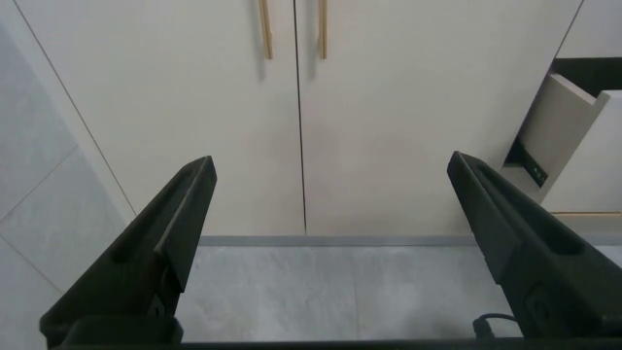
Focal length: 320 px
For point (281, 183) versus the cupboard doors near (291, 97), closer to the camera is the cupboard doors near (291, 97).
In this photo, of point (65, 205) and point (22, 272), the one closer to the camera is point (22, 272).
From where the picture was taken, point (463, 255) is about 81.6 centimeters away.
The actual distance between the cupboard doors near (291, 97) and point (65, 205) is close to 45.5 centimeters.
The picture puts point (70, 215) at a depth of 57.3 centimeters.
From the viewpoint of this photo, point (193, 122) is 55.1 centimeters away.
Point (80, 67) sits 48.9 centimeters from the camera.
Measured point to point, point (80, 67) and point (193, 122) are 19.0 centimeters apart.
